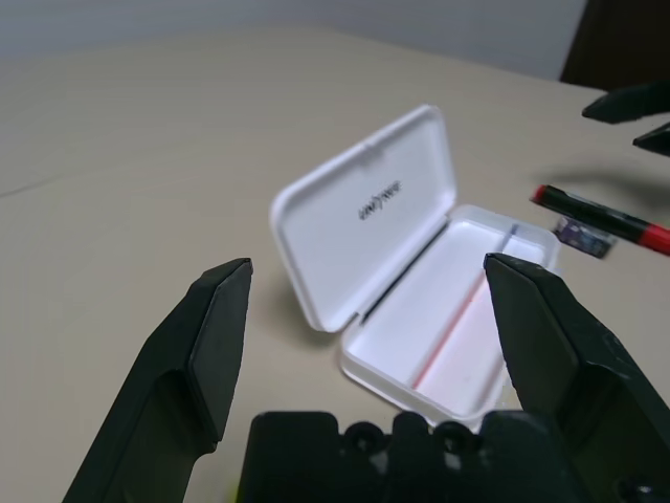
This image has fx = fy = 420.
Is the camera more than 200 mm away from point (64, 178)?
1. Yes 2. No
1
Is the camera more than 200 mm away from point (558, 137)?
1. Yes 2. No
1
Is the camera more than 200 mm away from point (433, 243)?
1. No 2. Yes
2
